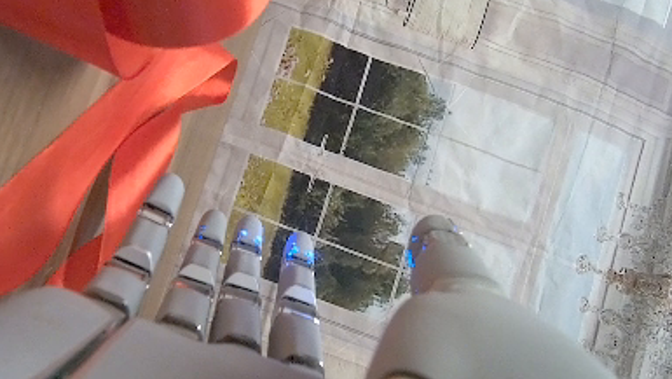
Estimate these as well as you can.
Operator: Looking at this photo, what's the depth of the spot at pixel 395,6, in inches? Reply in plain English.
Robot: I'd say 25.6 inches.
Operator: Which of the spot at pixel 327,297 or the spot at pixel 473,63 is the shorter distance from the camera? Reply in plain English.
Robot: Going with the spot at pixel 327,297.
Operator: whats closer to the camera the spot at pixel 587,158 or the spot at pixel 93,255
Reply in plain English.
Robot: It's the spot at pixel 93,255.
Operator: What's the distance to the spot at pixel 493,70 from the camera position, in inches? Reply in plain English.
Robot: 25.7 inches.
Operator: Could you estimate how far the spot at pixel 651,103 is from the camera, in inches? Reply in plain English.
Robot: Its depth is about 27.4 inches.
